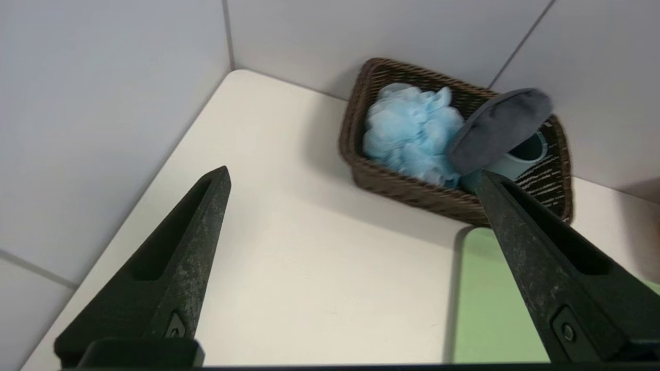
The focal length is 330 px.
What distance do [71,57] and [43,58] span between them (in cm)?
2.5

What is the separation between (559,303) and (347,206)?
39.1cm

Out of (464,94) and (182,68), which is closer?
(182,68)

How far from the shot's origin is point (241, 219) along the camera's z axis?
0.437 metres

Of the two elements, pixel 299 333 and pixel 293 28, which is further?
pixel 293 28

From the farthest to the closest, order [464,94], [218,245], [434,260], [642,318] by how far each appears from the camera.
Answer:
[464,94] → [434,260] → [218,245] → [642,318]

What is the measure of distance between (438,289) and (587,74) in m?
0.334

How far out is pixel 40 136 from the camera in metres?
0.264

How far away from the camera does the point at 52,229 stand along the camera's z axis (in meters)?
0.306

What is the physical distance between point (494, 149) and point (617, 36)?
193mm

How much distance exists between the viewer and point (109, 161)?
1.154ft

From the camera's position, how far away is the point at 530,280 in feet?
0.303

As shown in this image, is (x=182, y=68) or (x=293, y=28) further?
(x=293, y=28)

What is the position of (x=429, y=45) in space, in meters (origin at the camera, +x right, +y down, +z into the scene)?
(0.137, -0.194, 0.451)

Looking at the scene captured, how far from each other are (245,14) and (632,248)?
686 mm

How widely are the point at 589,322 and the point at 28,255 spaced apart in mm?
390

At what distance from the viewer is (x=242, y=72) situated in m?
0.578

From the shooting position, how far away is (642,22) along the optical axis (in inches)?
14.19

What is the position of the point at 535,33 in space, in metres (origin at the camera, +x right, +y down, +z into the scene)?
(0.250, -0.187, 0.398)

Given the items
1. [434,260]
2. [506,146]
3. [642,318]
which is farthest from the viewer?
[434,260]

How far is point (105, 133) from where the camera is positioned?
1.093ft

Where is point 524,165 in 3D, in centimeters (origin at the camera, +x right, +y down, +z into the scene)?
(23.7, -2.7, 40.1)

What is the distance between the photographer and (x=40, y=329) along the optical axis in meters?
0.336
